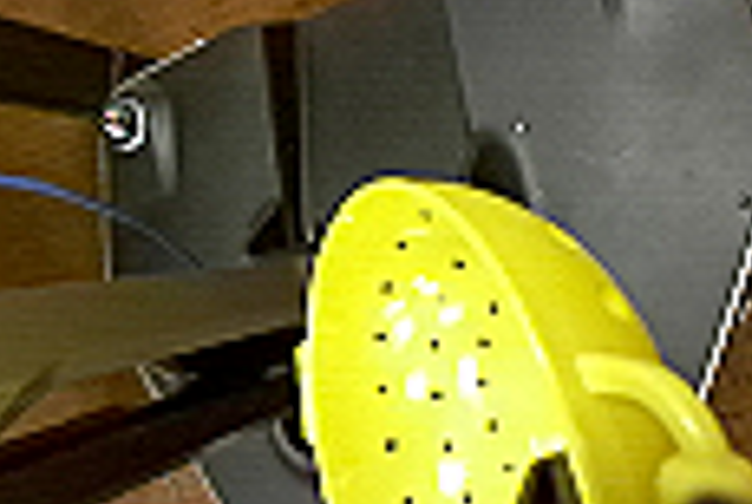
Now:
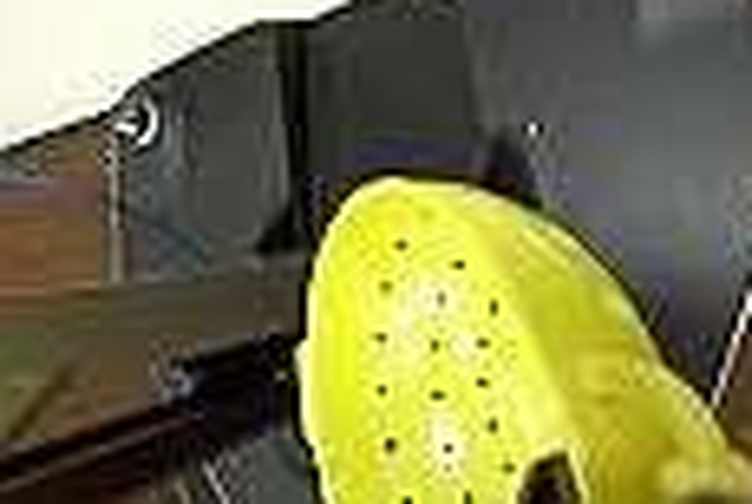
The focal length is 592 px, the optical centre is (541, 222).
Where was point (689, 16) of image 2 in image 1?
[673, 13]
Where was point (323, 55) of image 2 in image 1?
[312, 58]
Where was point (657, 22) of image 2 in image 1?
[642, 18]
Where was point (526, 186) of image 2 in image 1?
[515, 184]
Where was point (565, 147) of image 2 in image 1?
[553, 145]
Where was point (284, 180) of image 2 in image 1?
[275, 180]
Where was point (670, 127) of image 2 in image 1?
[656, 123]
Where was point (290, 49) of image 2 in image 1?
[278, 53]
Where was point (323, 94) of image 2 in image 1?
[311, 96]
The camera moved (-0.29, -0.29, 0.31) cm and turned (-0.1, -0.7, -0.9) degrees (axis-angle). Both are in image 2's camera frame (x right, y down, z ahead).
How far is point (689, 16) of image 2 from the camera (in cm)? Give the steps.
Match in image 1: (673, 13)
Lens distortion: small
Without the rotation = (673, 13) rotated by (0.1, 0.7, 0.9) degrees = (684, 13)
Disparity in x = 684 - 689 = -5 px, too small to triangulate
Estimated depth ≈ 41.7 cm
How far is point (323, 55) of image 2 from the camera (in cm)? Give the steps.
Match in image 1: (312, 58)
Lens distortion: small
Without the rotation = (312, 58) rotated by (0.1, 0.7, 0.9) degrees = (323, 54)
Disparity in y = 54 - 55 = -1 px, too small to triangulate
Estimated depth ≈ 59.0 cm
